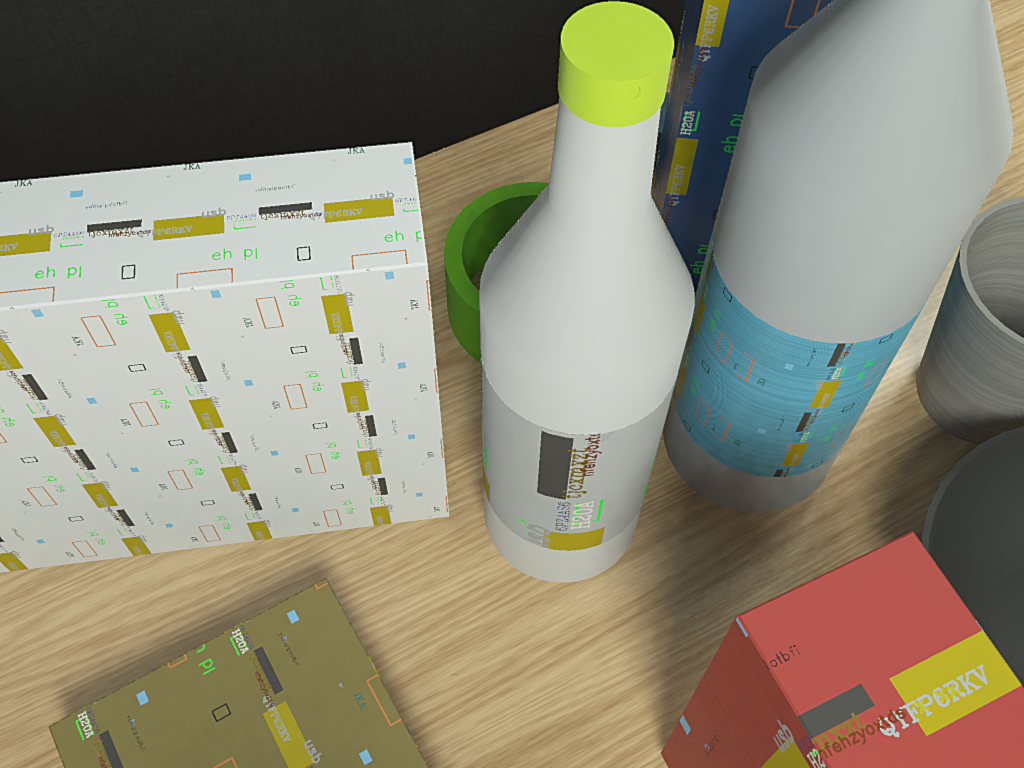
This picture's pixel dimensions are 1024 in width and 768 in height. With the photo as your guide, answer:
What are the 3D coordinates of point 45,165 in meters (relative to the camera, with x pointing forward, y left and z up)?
(0.919, 0.381, 0.178)

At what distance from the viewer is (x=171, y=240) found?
380 mm

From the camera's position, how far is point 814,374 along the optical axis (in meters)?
0.445

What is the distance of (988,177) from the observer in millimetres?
363

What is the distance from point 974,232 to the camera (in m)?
0.521

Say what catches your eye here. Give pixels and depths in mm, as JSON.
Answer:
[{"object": "bottle", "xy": [584, 314], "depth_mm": 362}]

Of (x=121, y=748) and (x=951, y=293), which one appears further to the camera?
(x=951, y=293)

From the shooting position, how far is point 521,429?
1.381ft

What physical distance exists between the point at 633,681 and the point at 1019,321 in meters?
0.277

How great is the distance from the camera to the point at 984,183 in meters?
0.363

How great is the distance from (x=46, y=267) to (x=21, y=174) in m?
0.608

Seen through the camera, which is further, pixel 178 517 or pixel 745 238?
pixel 178 517

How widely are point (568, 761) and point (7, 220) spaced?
1.041 ft

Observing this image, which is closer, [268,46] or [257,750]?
[257,750]

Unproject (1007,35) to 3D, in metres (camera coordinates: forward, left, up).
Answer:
(0.734, -0.323, 0.227)

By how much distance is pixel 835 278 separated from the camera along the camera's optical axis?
39.2 centimetres

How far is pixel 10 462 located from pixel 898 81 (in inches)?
14.05

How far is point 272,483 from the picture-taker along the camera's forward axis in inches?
19.58
